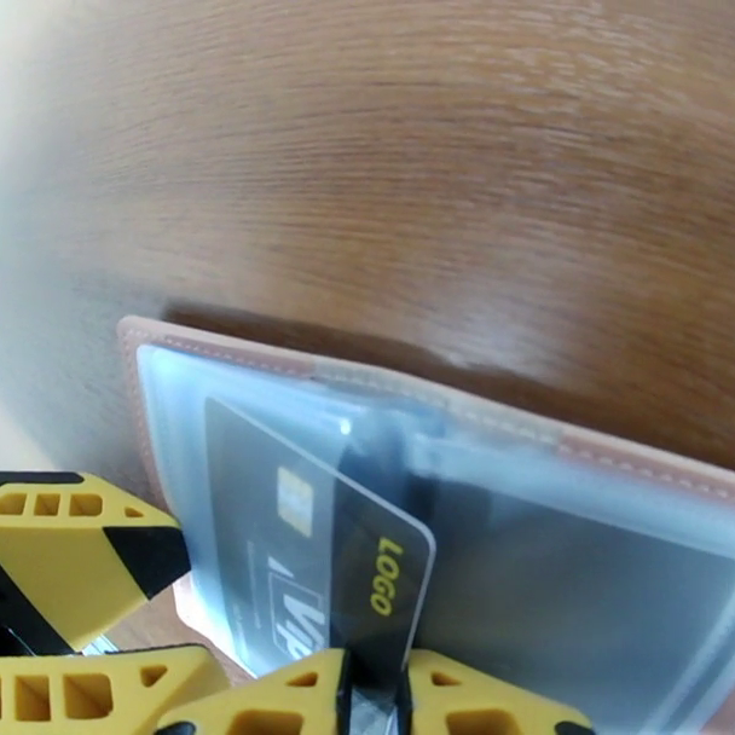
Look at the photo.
Input: Which do the jaws come closer to, the dark grey credit card at (314,543) or the pink card holder at (688,479)?
Output: The dark grey credit card
